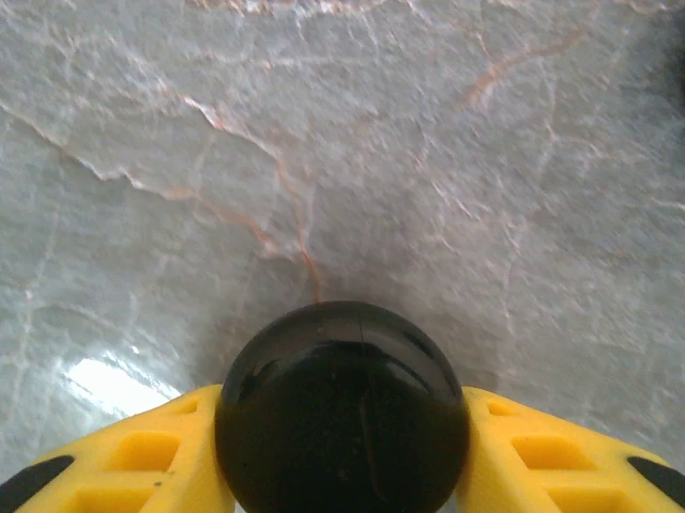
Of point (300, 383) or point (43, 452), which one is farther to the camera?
point (43, 452)

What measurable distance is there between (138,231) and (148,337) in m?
0.024

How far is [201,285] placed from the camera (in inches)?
3.72

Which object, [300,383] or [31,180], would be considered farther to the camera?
[31,180]

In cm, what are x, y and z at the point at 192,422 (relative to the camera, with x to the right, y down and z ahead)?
(-2.8, 3.0, 7.5)

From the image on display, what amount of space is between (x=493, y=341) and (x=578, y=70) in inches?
2.51

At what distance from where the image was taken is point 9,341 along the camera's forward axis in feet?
0.311

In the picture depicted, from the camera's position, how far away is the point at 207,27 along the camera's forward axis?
0.299 feet

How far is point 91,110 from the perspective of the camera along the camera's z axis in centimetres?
9.2

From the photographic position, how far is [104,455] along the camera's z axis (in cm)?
6.5

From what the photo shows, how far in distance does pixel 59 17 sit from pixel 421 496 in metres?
0.123

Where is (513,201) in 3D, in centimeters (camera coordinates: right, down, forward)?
(3.7, -1.2, 9.4)

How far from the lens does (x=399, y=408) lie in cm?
7.1

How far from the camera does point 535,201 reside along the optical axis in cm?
9.4

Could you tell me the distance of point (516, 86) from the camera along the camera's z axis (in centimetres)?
9.2

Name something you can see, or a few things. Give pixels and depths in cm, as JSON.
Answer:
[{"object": "black case", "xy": [343, 412], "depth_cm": 7.0}]
